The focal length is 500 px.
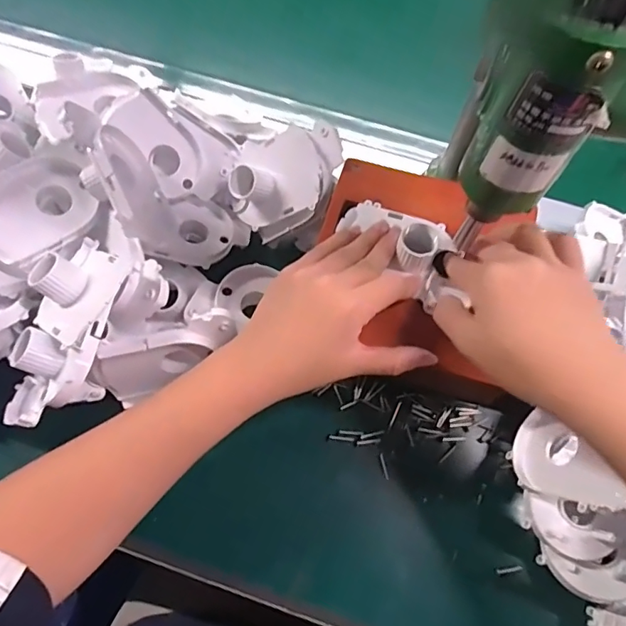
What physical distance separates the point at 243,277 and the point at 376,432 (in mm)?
157

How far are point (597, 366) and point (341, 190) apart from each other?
218 mm

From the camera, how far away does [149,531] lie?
1.057 feet

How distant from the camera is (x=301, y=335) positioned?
296 millimetres

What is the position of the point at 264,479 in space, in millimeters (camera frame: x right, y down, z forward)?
(-35, 118, 359)

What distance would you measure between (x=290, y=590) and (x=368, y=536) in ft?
0.207

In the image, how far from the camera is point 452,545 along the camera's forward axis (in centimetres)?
35.1

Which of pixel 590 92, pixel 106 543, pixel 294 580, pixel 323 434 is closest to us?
pixel 590 92

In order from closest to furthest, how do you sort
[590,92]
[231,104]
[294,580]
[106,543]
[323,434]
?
[590,92] → [106,543] → [294,580] → [323,434] → [231,104]

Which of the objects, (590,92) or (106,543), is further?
(106,543)

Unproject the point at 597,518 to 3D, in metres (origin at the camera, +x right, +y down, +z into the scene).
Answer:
(0.186, 0.134, 0.330)

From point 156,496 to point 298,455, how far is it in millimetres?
105

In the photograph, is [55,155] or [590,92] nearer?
[590,92]

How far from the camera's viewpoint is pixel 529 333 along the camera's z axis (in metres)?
0.249

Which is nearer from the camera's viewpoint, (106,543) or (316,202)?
(106,543)

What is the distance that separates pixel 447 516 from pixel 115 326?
0.892ft

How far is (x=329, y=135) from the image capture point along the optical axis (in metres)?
0.386

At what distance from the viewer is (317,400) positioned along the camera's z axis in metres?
0.384

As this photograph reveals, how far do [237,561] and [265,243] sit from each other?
23.8 centimetres

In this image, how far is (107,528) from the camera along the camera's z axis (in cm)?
28.9

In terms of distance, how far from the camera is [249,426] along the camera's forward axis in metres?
0.368

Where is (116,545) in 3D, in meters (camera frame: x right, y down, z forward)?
(-0.118, 0.140, 0.303)

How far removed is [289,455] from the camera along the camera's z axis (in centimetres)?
36.8
